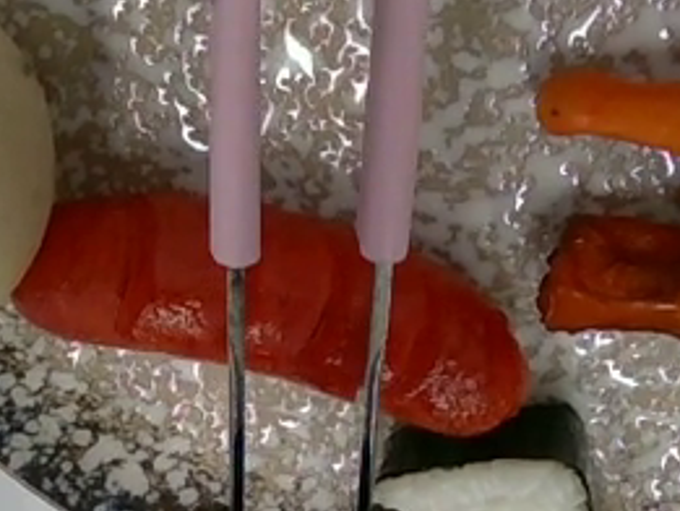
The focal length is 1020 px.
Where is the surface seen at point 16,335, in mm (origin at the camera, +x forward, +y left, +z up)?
(205, 66, -16)

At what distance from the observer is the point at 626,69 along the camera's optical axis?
0.164m

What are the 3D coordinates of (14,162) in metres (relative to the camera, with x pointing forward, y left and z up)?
(0.157, 0.050, 0.014)

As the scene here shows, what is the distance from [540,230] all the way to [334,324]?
41 millimetres

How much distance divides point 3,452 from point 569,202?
4.89 inches

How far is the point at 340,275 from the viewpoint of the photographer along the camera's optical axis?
166 millimetres

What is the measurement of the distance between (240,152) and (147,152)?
69 mm

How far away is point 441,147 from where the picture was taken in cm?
17.6

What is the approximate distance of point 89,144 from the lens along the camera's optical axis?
18.6 centimetres

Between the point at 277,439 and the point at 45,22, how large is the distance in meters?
0.092

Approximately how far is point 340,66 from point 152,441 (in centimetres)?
8.9

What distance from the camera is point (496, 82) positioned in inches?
6.64

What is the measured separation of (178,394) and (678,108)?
0.112 m

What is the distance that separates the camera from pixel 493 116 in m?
0.172

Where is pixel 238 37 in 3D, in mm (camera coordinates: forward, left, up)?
(114, 11, 23)

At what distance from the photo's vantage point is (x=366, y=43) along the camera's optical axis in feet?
0.556

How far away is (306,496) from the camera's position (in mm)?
214

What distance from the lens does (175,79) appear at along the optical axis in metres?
0.178
